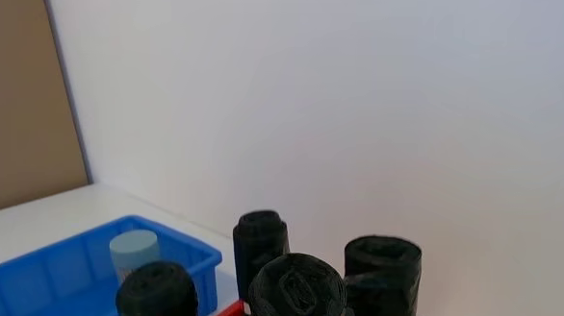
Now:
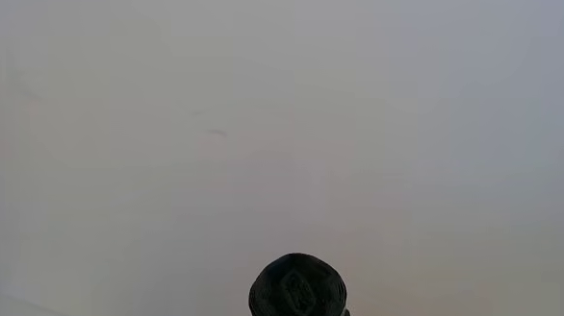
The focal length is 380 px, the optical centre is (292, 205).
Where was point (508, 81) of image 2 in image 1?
out of view
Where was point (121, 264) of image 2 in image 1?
[206, 149]
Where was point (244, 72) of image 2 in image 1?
out of view
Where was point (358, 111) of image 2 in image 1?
out of view
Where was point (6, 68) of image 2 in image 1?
out of view
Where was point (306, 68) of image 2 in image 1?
out of view
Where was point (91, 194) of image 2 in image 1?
[174, 69]
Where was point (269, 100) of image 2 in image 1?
out of view
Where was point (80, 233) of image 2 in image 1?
[165, 116]
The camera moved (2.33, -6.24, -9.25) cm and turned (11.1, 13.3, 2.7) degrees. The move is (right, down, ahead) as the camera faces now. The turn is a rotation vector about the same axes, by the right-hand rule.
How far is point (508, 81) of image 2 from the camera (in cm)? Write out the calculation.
In image 1: out of view, so can't triangulate
Estimated depth ~ 33.3 cm
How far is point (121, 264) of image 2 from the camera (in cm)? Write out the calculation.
In image 1: (206, 149)
Lens distortion: small
Without the rotation = (206, 149) rotated by (-11.1, -13.3, -2.7) degrees = (106, 228)
Disparity in y = 228 - 264 = -36 px
Pixels from centre = 228 - 205 = 23 px
Depth = (focal length * move down - pixels from centre * move ahead) / disparity = (380 * (-6.24) - 23 * (-9.25)) / (-36) = (-2371.2 - (-212.75)) / (-36) = -2158.45 / (-36) = 60.0 cm
